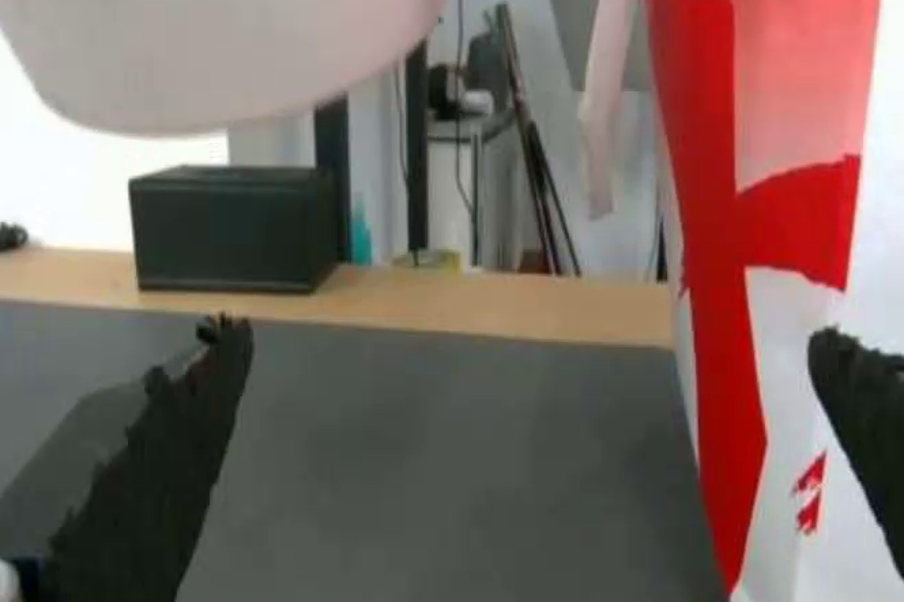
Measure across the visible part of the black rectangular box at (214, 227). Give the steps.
True span: about 22.8 cm
Edges: (133, 226), (338, 231)
Apparent span = sqrt((338 - 133)^2 + (231 - 226)^2) = 205 px
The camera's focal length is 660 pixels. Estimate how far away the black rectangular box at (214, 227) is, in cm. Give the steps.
Depth = focal length * true span / apparent span = 660 * 22.8 / 205 = 73.4 cm
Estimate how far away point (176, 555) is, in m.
0.102
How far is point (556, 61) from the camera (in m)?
2.910
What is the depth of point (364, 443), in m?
0.463
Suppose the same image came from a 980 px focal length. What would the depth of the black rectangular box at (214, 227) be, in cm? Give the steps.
Depth = focal length * true span / apparent span = 980 * 22.8 / 205 = 109.0 cm
